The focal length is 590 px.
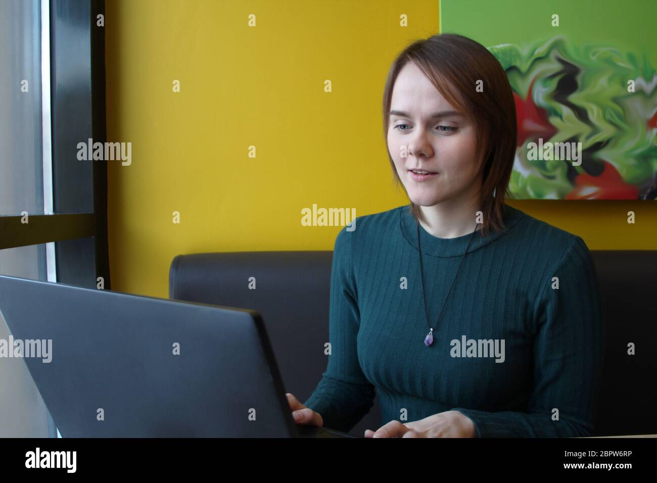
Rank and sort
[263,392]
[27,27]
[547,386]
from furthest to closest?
[27,27] > [547,386] > [263,392]

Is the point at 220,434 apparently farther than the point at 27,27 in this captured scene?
No

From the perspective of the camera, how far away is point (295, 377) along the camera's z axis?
1.57 metres

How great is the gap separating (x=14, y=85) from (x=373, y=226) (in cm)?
92

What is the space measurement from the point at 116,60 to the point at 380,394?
46.1 inches

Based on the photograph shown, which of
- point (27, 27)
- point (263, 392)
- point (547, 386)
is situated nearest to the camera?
point (263, 392)

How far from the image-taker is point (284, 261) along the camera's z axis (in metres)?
1.58

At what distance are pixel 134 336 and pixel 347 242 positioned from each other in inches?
30.2

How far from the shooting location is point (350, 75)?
169 centimetres

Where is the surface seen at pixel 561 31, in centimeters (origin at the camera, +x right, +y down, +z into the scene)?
(64, -58, 163)

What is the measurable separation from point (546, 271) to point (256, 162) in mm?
911

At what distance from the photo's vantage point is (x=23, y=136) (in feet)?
4.78

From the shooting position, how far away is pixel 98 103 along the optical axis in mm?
1608

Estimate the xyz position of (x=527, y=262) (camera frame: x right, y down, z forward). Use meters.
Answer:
(0.37, 0.04, 1.09)

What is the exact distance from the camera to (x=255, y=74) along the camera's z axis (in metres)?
1.68

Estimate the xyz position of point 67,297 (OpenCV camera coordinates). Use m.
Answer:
(-0.26, 0.06, 0.59)

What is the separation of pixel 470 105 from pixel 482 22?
712 mm

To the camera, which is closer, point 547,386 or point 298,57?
point 547,386

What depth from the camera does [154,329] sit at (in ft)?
1.79

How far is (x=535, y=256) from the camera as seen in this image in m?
1.09

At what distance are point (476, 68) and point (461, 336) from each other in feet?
1.60

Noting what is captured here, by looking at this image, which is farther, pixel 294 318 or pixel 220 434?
pixel 294 318

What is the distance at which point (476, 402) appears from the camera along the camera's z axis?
3.50 ft
